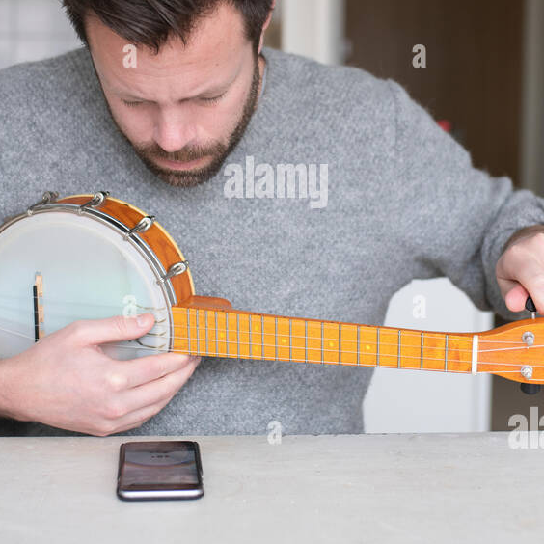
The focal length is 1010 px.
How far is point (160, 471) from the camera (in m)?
0.862
